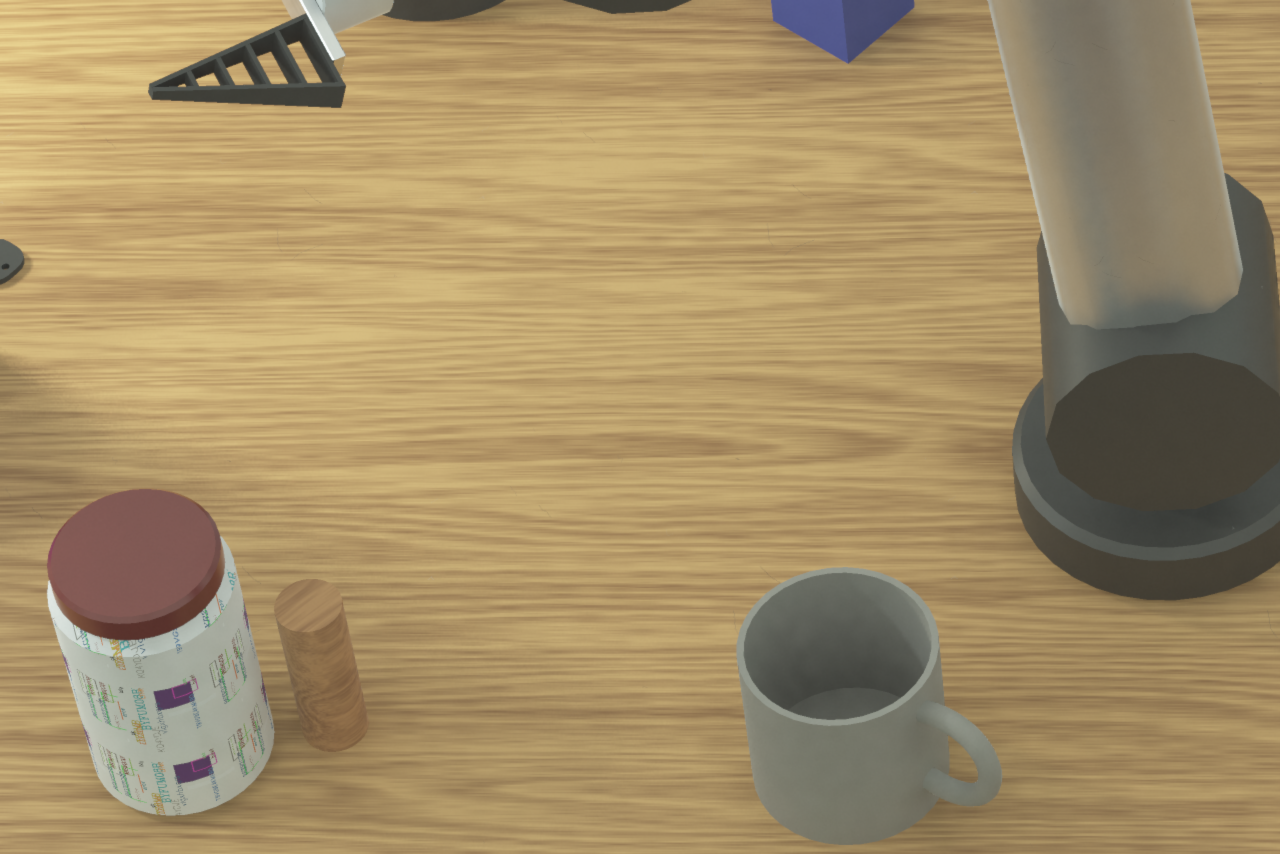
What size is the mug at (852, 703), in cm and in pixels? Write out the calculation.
Actual span ~ 11.6 cm
Opposite edges: (807, 573), (897, 833)
Apparent span = sqrt((897 - 807)**2 + (833 - 573)**2) = 275 px
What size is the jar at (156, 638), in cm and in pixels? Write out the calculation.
Actual span ~ 14.7 cm
Opposite edges: (115, 493), (205, 809)
Apparent span = sqrt((205 - 115)**2 + (809 - 493)**2) = 329 px
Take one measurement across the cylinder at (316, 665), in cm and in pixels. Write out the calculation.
Actual span ~ 2.8 cm
Opposite edges: (289, 672), (354, 658)
Apparent span = sqrt((354 - 289)**2 + (672 - 658)**2) = 66 px
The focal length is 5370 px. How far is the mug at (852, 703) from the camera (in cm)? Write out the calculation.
Distance = focal length * actual span / apparent span = 5370 * 11.6 / 275 = 226.5 cm
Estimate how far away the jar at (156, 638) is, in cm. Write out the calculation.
Distance = focal length * actual span / apparent span = 5370 * 14.7 / 329 = 239.9 cm
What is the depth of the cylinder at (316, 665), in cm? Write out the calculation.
Distance = focal length * actual span / apparent span = 5370 * 2.8 / 66 = 227.8 cm
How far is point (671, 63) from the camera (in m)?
2.574
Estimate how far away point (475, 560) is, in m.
2.381
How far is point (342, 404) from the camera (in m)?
2.450
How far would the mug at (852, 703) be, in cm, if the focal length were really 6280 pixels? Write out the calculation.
Distance = focal length * actual span / apparent span = 6280 * 11.6 / 275 = 264.9 cm
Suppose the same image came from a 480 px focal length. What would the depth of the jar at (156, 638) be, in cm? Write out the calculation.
Distance = focal length * actual span / apparent span = 480 * 14.7 / 329 = 21.4 cm
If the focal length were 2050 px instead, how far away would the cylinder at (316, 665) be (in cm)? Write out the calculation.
Distance = focal length * actual span / apparent span = 2050 * 2.8 / 66 = 87.0 cm
